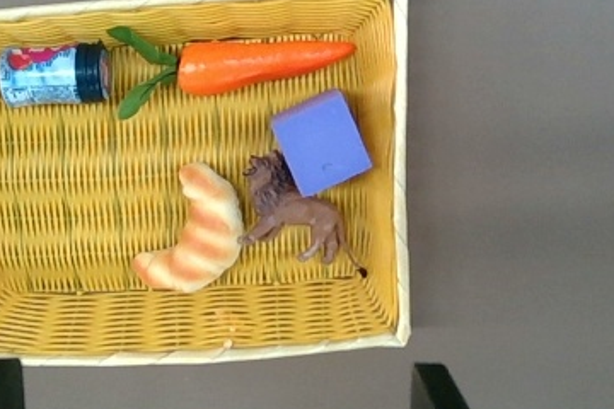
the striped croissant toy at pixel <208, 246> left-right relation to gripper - left
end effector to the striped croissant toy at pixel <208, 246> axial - 14.6 inches
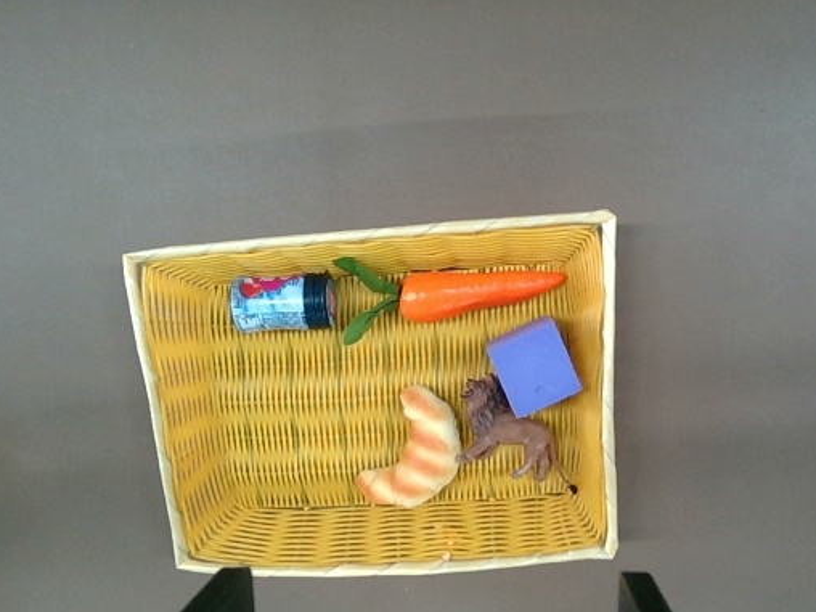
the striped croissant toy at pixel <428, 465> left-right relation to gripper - left
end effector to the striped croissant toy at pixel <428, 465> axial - 14.6 inches
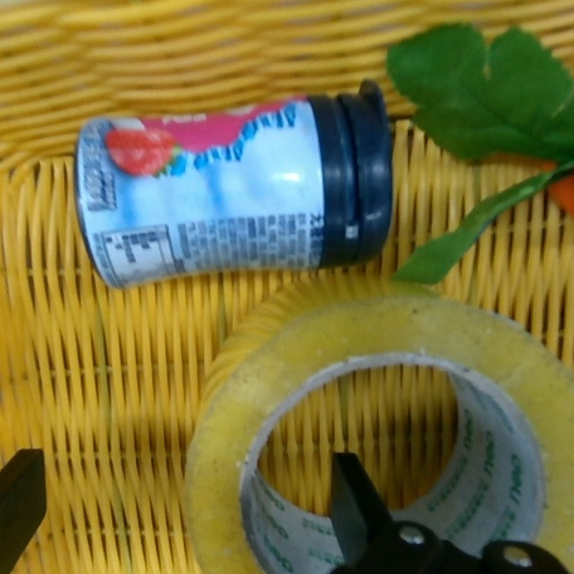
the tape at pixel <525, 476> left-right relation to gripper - right
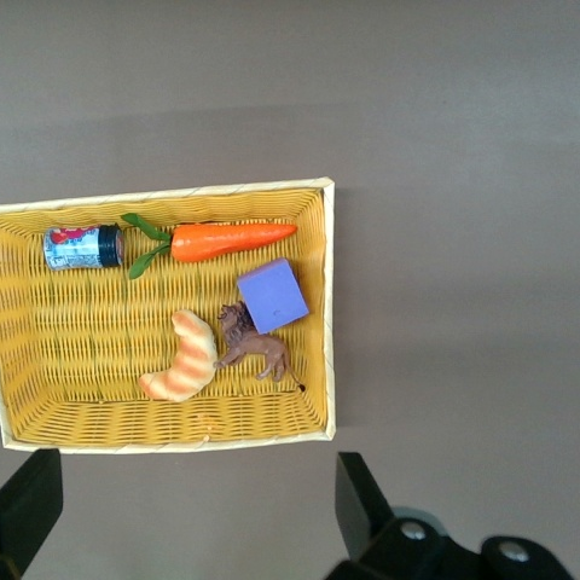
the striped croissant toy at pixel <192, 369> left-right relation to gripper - left
